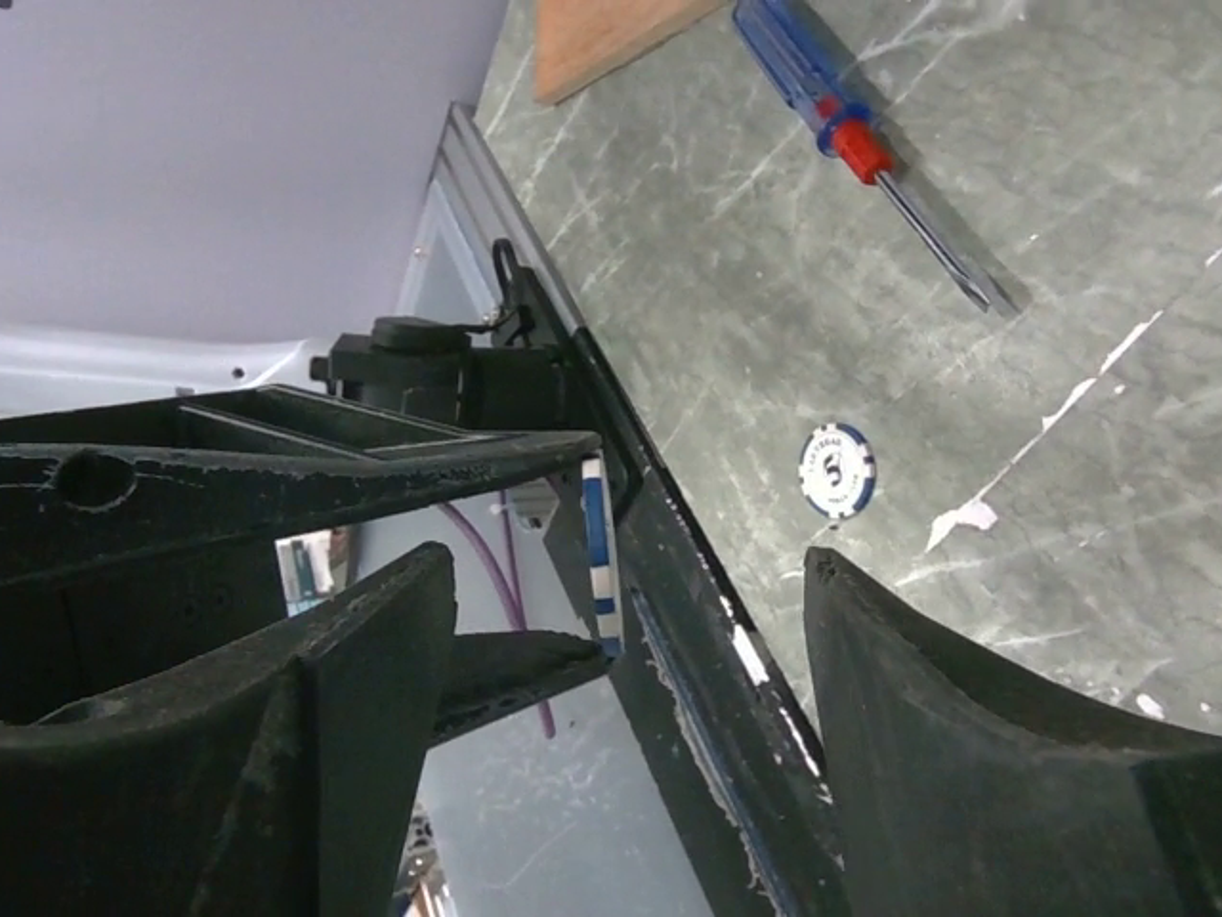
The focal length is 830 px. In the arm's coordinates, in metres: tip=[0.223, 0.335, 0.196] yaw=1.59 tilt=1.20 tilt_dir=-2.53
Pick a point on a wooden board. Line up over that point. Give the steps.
Wooden board: pixel (606, 37)
Spot straight below the gripper: (626, 558)
Error right in the picture ≈ -0.271 m
Error up in the picture ≈ 0.257 m
Picture right, in the arm's axes = (cos(yaw), sin(yaw)) = (cos(1.59), sin(1.59)) = (-0.019, 1.000)
Picture up, in the arm's axes = (-sin(yaw), cos(yaw)) = (-1.000, -0.019)
Move = error right × picture right + error up × picture up = -0.271 × (-0.019, 1.000) + 0.257 × (-1.000, -0.019) = (-0.252, -0.276) m
New position = tip + move = (0.223, 0.335) + (-0.252, -0.276) = (-0.029, 0.059) m
Distance to move = √((-0.252)² + (-0.276)²) = 0.374 m
Lined up to begin with (within 0.02 m)? 0.374 ≥ 0.02, so no
